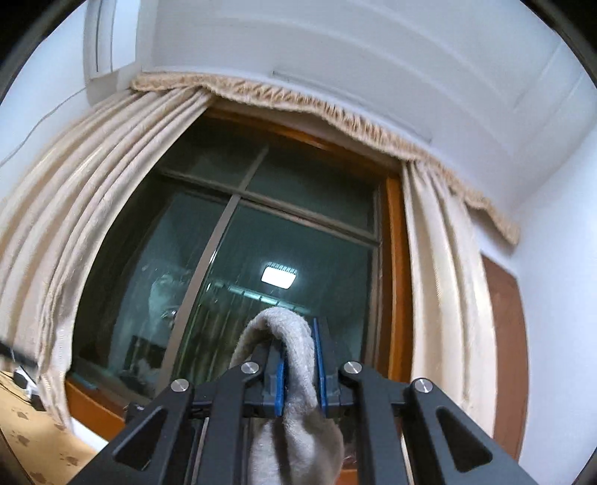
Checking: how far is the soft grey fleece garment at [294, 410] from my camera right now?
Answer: About 7.4cm.
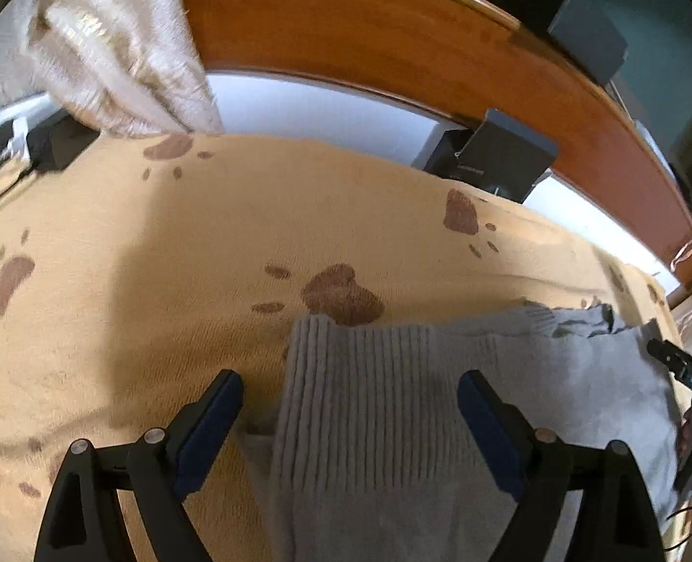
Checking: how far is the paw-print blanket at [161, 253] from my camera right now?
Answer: About 13.6cm.
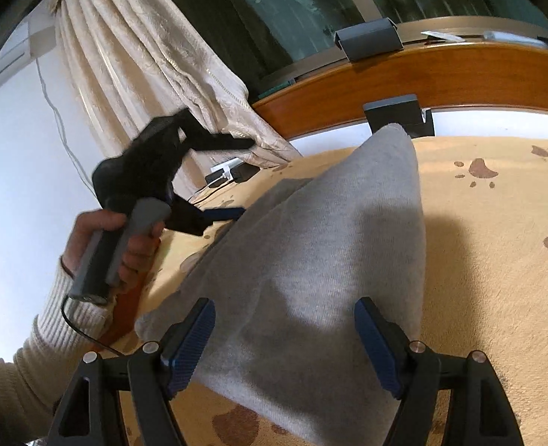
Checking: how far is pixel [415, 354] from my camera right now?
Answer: About 5.7cm.
